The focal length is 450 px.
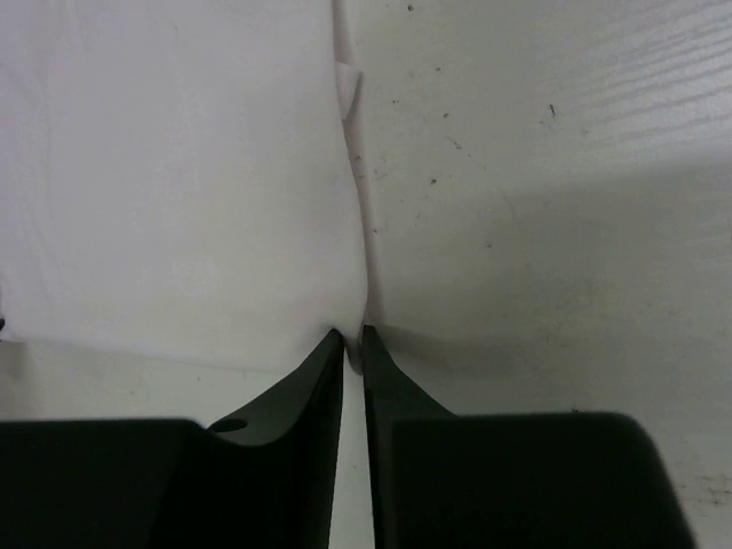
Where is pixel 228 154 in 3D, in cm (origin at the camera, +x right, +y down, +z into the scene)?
(-5.3, -4.7, 17.2)

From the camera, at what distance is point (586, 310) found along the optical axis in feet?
0.360

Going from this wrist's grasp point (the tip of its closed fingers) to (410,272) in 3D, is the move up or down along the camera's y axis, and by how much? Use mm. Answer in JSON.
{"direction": "up", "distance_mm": 21}

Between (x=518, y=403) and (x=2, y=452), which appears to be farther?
(x=518, y=403)

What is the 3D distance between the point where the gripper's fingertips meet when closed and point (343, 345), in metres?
0.005

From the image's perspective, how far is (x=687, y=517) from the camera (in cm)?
10.6

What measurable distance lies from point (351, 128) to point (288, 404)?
8.8cm

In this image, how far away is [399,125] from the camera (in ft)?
0.422

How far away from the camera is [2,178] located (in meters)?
0.307

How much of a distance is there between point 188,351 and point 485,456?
207 millimetres

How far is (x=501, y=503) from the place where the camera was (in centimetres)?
3.0

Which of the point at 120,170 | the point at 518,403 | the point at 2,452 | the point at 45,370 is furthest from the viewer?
the point at 45,370

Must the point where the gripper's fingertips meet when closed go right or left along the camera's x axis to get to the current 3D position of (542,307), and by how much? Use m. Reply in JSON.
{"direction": "right", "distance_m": 0.050}

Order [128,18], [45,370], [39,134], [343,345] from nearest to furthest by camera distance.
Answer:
[343,345], [128,18], [39,134], [45,370]

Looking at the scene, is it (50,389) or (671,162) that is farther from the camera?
(50,389)

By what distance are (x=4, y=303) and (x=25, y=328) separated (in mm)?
40

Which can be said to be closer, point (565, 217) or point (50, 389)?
point (565, 217)

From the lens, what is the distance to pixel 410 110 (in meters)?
0.126

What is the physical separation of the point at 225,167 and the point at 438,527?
16.8cm

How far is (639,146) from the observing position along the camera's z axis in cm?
9.7

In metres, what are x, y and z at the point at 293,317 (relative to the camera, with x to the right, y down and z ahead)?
(-0.028, 0.015, 0.169)

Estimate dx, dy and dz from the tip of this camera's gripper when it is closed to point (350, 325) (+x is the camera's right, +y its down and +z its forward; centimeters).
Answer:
(-0.1, -0.3, 0.5)

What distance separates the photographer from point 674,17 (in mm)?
89

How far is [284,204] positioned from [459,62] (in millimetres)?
75

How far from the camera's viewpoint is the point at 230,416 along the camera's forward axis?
0.262 ft

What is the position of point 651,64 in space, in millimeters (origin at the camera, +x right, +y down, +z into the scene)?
(59, -45, 93)

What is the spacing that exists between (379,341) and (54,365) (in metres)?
0.302
